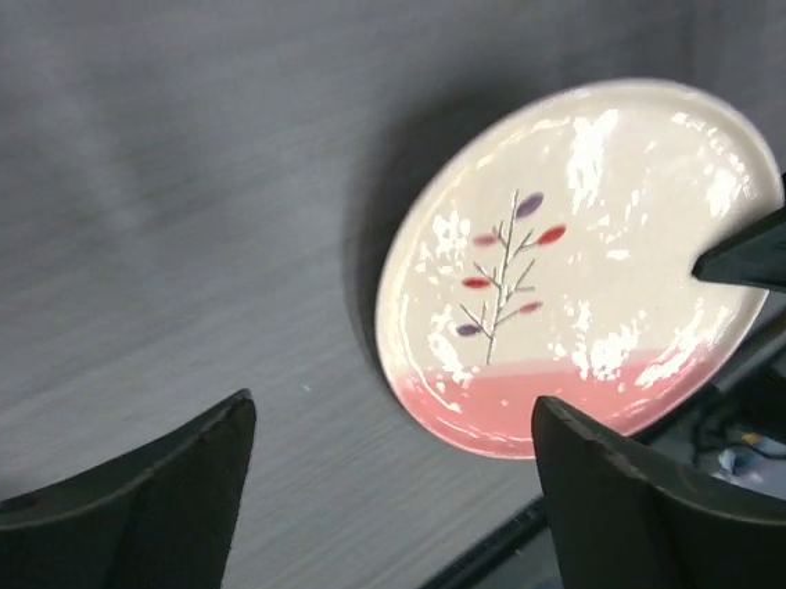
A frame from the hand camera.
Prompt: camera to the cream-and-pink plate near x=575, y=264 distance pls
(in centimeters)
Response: Around 28.0 centimeters

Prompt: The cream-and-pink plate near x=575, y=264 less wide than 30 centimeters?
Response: Yes

